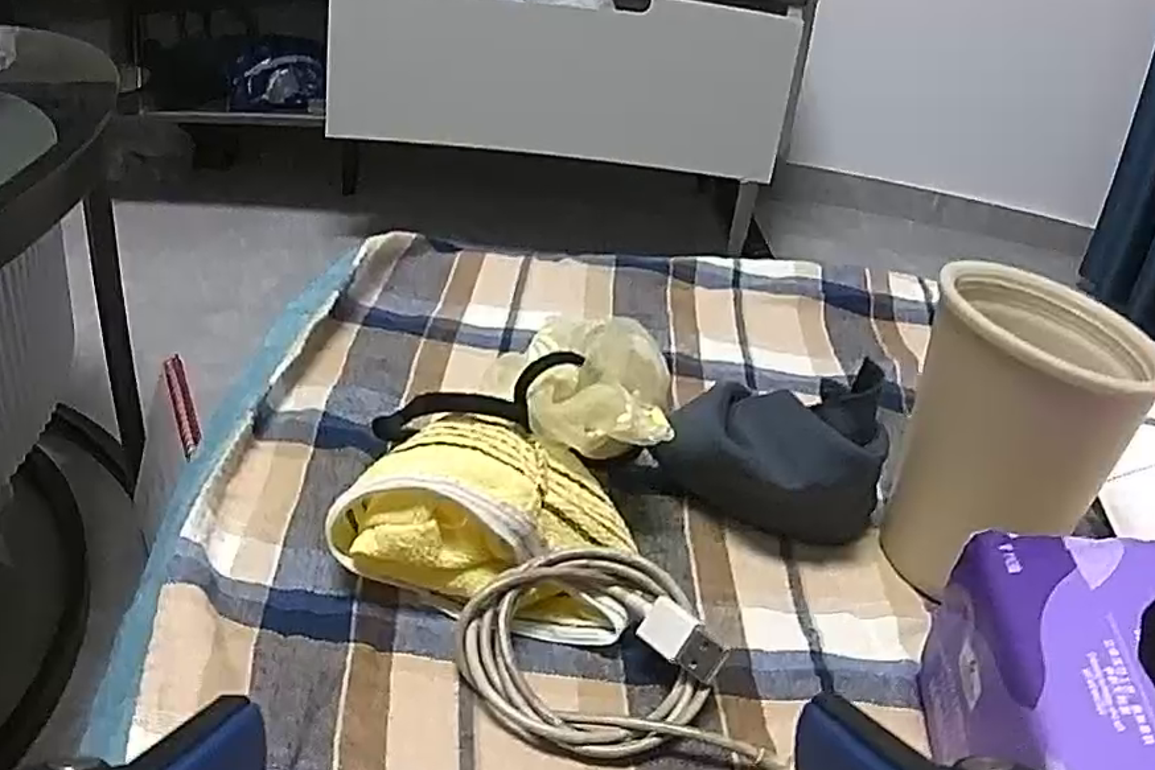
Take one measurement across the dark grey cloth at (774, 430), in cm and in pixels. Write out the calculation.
True span ≈ 7.3 cm
Edge pixels: (691, 400), (884, 470)
Span in the image = √((884 − 691)² + (470 − 400)²) = 205 px
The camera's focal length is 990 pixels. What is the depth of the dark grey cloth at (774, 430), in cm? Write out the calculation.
Distance = focal length × true span / span in the image = 990 × 7.3 / 205 = 35.3 cm
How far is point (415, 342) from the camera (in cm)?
43.2
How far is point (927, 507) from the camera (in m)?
0.318
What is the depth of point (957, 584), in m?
0.263
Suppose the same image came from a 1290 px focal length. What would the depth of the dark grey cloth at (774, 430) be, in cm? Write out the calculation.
Distance = focal length × true span / span in the image = 1290 × 7.3 / 205 = 45.9 cm
